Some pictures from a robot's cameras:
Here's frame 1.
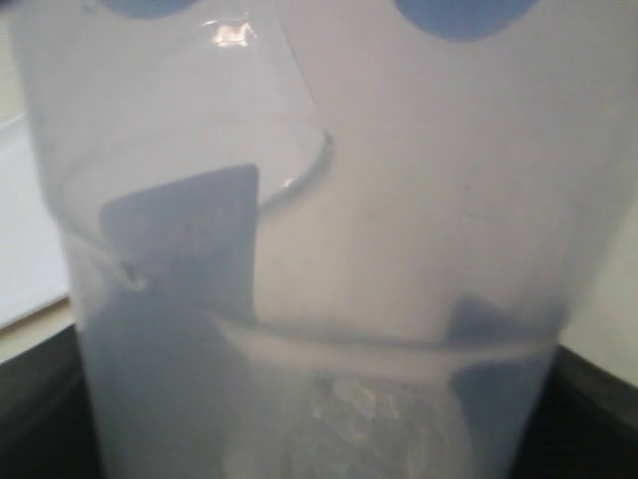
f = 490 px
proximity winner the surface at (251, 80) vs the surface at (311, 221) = the surface at (311, 221)
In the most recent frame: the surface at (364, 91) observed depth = 29.2 cm
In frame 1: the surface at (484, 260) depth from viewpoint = 24.2 cm
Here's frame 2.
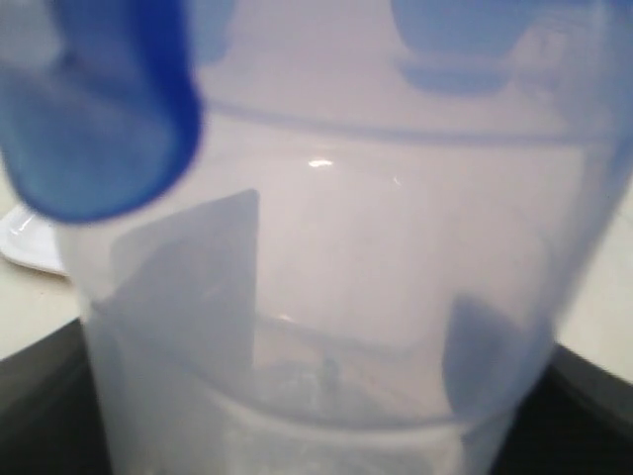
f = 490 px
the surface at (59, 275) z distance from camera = 27.2 cm
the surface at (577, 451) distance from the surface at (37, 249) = 28.4 cm
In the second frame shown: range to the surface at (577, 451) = 8.1 cm
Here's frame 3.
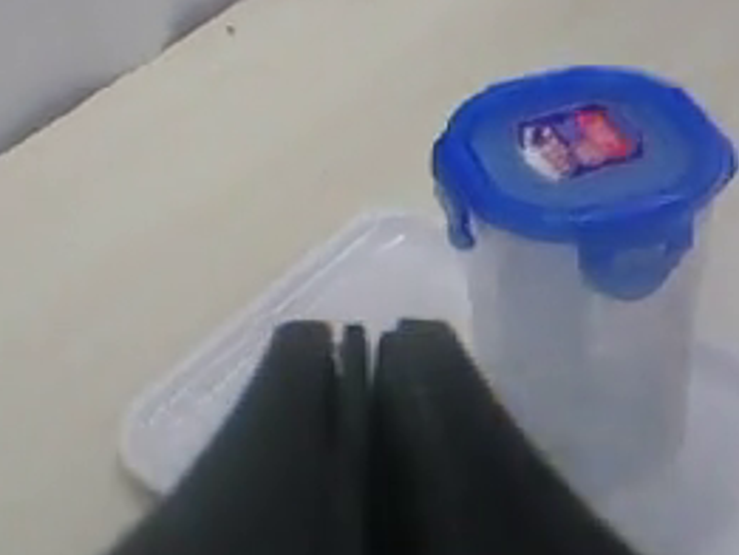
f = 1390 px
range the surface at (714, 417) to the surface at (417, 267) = 15.9 cm
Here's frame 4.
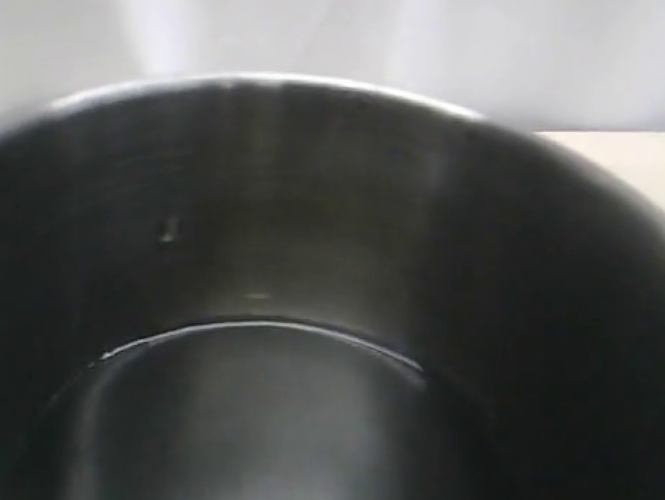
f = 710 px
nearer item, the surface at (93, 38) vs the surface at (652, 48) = the surface at (93, 38)
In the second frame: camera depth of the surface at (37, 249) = 28.1 cm
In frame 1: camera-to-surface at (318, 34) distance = 30.6 cm
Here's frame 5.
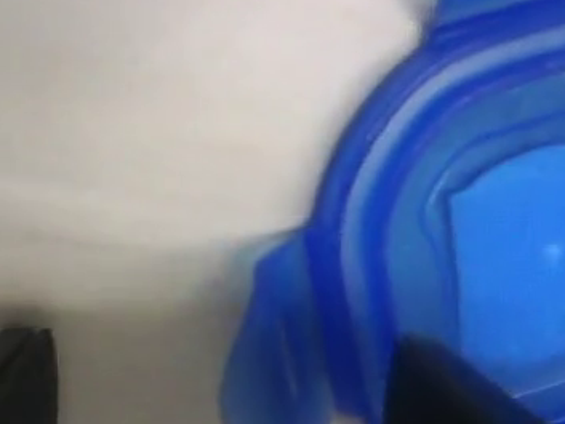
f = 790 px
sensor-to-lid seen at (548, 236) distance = 14.1 cm
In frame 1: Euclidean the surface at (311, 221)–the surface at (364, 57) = 11.3 cm
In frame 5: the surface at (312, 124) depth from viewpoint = 12.3 cm
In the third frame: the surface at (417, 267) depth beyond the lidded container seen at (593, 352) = 20.6 cm
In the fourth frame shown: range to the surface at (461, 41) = 43.3 cm
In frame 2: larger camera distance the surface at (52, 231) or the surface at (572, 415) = the surface at (52, 231)
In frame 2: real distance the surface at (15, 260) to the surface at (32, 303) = 3.2 cm
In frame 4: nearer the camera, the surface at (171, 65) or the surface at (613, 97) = the surface at (171, 65)
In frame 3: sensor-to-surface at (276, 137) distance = 75.4 cm
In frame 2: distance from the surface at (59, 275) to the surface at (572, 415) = 26.5 cm
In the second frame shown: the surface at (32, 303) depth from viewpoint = 25.6 cm
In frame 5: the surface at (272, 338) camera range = 13.0 cm
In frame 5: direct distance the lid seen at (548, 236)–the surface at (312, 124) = 4.8 cm
